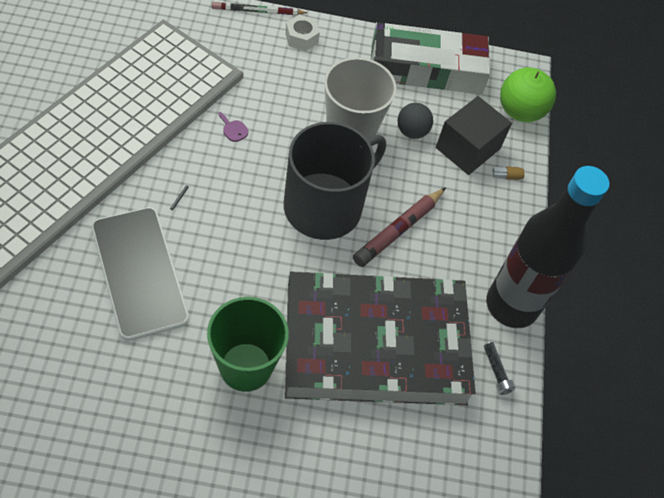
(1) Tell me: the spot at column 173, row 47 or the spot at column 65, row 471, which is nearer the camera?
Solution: spot at column 65, row 471
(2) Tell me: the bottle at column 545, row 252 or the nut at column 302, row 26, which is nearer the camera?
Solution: bottle
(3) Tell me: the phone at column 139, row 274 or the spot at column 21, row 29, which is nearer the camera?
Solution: phone at column 139, row 274
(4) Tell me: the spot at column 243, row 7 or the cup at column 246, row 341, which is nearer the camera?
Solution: cup at column 246, row 341
